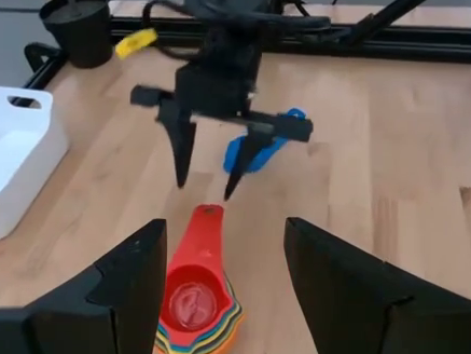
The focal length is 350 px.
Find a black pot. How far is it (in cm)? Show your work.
Position in the image: (79, 26)
Opposite edges: (55, 38), (109, 22)
Span in the image = sqrt((109 - 55)**2 + (38 - 22)**2) = 56 px
Actual span ~ 9.6 cm
Distance = focal length * actual span / span in the image = 350 * 9.6 / 56 = 60.0 cm
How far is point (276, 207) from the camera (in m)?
0.405
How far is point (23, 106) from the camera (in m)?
0.524
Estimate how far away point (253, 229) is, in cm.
39.1
